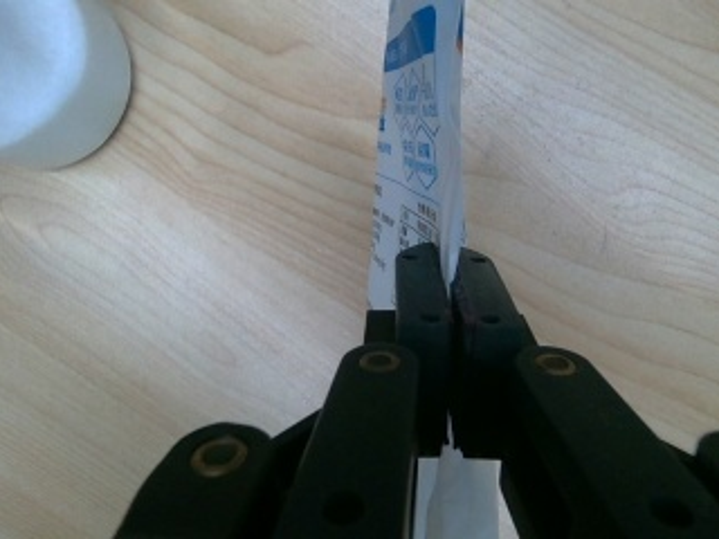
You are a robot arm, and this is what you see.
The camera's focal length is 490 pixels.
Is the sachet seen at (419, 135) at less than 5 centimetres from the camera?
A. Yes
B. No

B

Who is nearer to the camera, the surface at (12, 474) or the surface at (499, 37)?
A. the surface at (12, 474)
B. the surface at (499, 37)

B

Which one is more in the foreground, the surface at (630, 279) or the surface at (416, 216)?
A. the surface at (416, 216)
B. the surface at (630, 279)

A

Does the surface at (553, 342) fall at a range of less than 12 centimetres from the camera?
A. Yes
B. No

B

